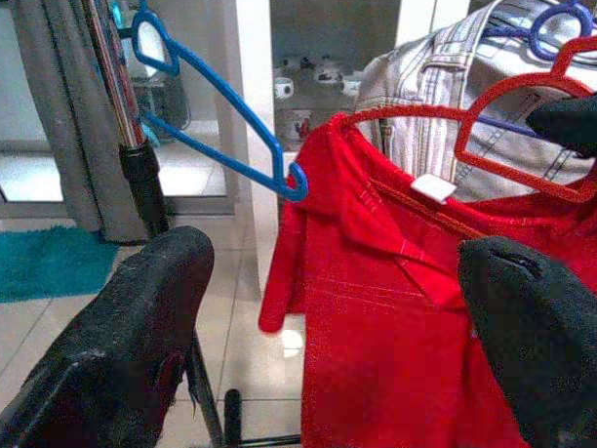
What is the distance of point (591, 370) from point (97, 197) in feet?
4.255

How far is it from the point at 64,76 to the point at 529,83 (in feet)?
3.571

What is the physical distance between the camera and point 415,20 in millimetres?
719

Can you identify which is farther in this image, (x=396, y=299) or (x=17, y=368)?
(x=17, y=368)

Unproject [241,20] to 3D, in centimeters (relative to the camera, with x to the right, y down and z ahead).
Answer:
(-10.3, -36.8, 71.1)

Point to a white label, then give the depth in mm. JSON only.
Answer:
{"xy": [436, 188], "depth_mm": 286}

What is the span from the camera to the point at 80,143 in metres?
1.077

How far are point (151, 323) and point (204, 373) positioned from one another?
0.562 meters

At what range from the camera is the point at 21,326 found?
1.080m

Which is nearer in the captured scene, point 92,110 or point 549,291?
point 549,291

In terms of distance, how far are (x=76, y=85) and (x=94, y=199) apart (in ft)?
1.111

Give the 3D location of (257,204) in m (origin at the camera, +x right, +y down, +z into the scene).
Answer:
(-0.097, -0.046, 0.940)

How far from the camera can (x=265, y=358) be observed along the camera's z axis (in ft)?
3.308

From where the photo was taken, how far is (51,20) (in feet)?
3.014

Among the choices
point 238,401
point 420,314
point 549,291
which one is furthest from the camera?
point 238,401

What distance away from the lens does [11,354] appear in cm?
101.2

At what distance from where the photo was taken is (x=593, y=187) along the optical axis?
0.219 metres

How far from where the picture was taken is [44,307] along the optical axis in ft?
3.707
